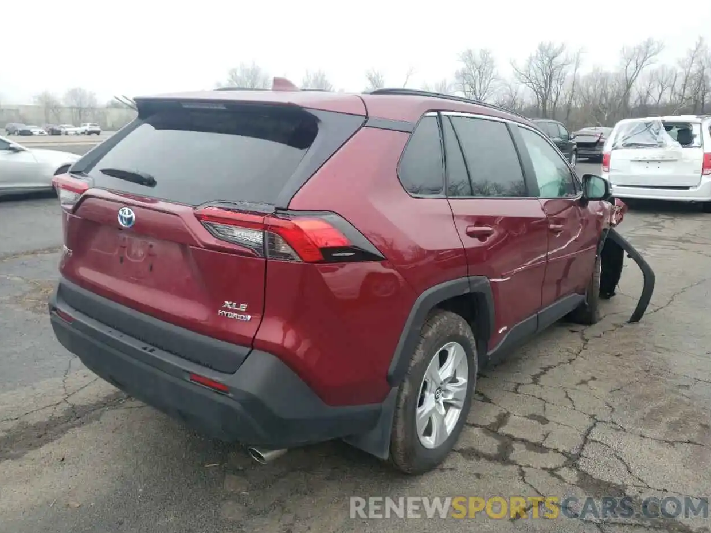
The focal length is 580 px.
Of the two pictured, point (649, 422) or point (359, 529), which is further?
point (649, 422)

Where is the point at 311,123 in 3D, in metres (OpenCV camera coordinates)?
(-0.18, -0.59, 2.37)

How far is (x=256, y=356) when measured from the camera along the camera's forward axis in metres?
2.13

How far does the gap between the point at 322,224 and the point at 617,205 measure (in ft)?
13.2

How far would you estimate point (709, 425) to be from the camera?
3382 mm

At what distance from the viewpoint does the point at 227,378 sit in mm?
2148

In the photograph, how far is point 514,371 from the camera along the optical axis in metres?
4.12

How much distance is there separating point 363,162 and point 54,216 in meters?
8.98

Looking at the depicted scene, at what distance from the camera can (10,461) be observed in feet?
9.57

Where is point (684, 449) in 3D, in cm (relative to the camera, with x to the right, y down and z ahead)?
(179, 99, 313)

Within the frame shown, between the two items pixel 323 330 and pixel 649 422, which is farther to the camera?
pixel 649 422

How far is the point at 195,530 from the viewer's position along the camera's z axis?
245cm

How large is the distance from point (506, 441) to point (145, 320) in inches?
79.1

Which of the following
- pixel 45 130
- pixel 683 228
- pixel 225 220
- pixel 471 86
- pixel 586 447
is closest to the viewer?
pixel 225 220

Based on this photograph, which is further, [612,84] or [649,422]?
[612,84]

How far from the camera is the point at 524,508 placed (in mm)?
2647

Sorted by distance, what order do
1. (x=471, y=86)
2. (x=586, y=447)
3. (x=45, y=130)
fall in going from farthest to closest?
1. (x=45, y=130)
2. (x=471, y=86)
3. (x=586, y=447)

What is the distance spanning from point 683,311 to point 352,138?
14.7 ft

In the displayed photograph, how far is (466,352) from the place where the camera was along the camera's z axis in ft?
9.83

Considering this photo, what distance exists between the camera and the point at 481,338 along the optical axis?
3168mm

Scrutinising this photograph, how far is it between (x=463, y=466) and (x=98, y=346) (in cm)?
186

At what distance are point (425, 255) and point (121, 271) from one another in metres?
1.33

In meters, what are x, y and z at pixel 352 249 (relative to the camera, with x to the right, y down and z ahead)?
(-0.01, -0.07, 2.22)
